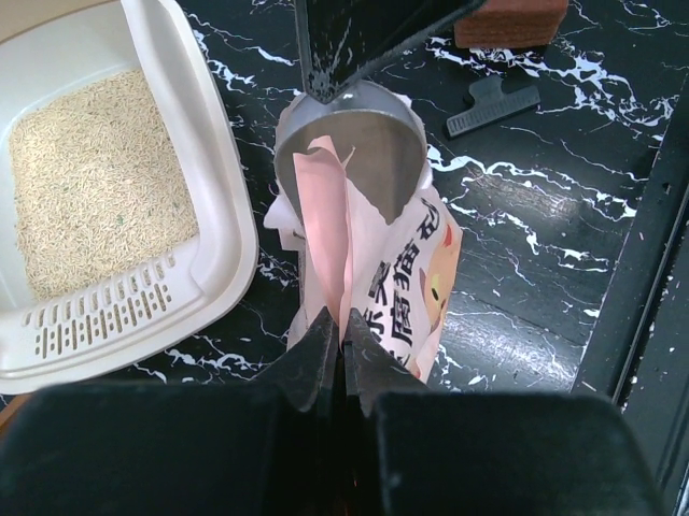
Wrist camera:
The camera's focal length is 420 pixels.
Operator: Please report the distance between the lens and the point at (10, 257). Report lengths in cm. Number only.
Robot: 43.0
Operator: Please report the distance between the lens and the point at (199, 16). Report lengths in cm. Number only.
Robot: 50.3
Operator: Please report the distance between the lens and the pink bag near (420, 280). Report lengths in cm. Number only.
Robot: 22.5
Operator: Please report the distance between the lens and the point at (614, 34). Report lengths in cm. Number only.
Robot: 43.8
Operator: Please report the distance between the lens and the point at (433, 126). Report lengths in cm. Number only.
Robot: 43.7
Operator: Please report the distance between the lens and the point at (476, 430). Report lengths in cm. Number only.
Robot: 3.2
